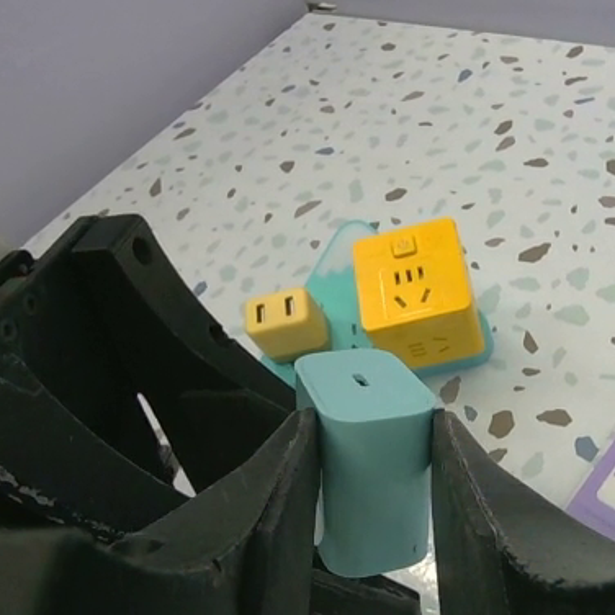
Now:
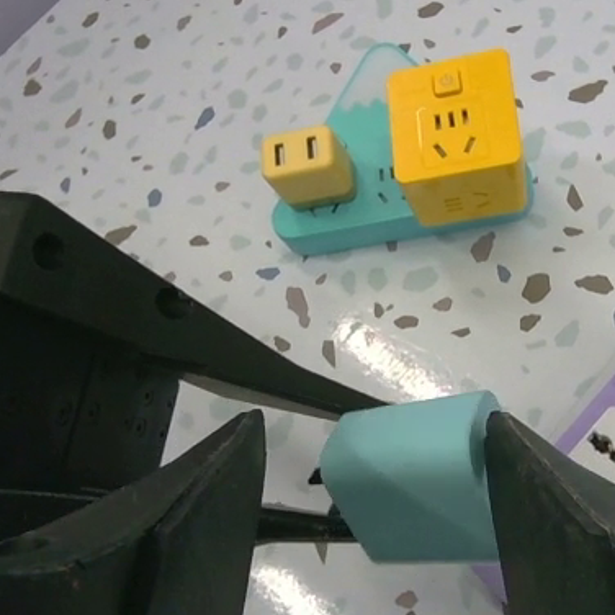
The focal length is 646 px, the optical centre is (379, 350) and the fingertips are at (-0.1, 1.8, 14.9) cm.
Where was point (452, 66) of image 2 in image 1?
[407, 232]
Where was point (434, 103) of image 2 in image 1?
[393, 263]
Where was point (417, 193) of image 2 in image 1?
[384, 341]
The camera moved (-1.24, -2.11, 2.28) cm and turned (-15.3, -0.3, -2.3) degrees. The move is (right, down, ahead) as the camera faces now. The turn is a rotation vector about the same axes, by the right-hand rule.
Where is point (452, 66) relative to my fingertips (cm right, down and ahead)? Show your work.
Same point in image 1: (407, 232)
Lens distortion: small
Corrected for the turn = (407, 232) rotated by (15.3, 0.3, 2.3) degrees = (422, 41)
Parallax in x = 422 - 452 = -30 px
Pixels from centre = 422 - 379 = 43 px
Depth = (focal length * move right - pixels from centre * move ahead) / parallax = (646 * (-1.24) - 43 * 2.28) / (-30) = (-801.04 - 98.04) / (-30) = -899.08 / (-30) = 30.0 cm
Right of the camera = (x - centre x) * depth / focal length = (452 - 379) * 30.0 / 646 = 3.4 cm
Down from the camera = (y - centre y) * depth / focal length = (66 - 350) * 30.0 / 646 = -13.2 cm
From the fingertips = (right, down, depth) - fingertips = (3.4, -13.2, 30.0) - (-0.1, 1.8, 14.9) = (3.5, -15.0, 15.1) cm
Between the fingers? no
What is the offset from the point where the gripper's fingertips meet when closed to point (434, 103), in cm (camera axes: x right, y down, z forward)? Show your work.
Same point in image 1: (393, 263)
Lens distortion: small
Corrected for the turn = (393, 263) rotated by (15.3, 0.3, 2.3) degrees = (405, 77)
Parallax in x = 405 - 434 = -29 px
Pixels from centre = 405 - 379 = 26 px
Depth = (focal length * move right - pixels from centre * move ahead) / parallax = (646 * (-1.24) - 26 * 2.28) / (-29) = (-801.04 - 59.28) / (-29) = -860.32 / (-29) = 29.7 cm
Right of the camera = (x - centre x) * depth / focal length = (434 - 379) * 29.7 / 646 = 2.5 cm
Down from the camera = (y - centre y) * depth / focal length = (103 - 350) * 29.7 / 646 = -11.4 cm
From the fingertips = (right, down, depth) - fingertips = (2.5, -11.4, 29.7) - (-0.1, 1.8, 14.9) = (2.6, -13.2, 14.8) cm
Between the fingers? no
